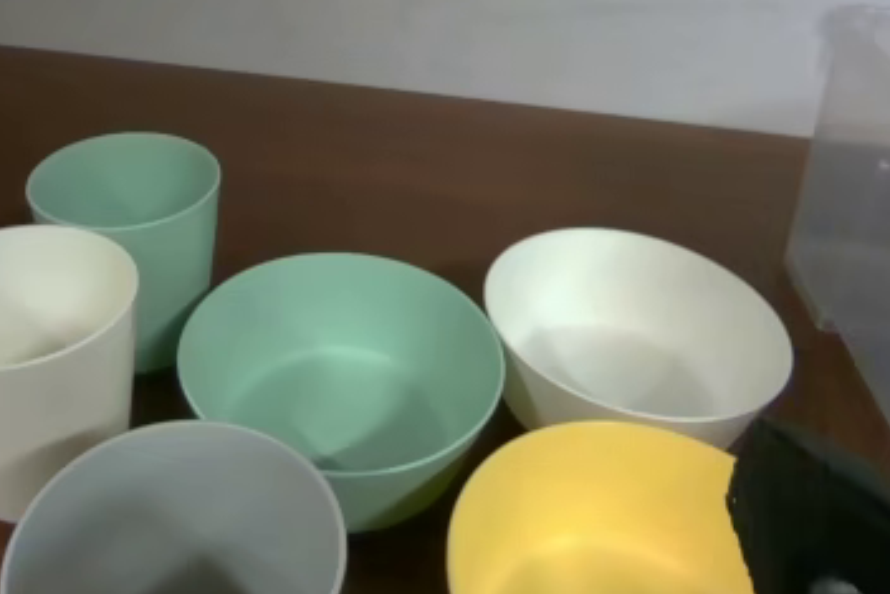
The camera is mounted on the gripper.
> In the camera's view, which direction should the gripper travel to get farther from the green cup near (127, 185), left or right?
right
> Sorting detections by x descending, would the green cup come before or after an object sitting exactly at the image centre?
after
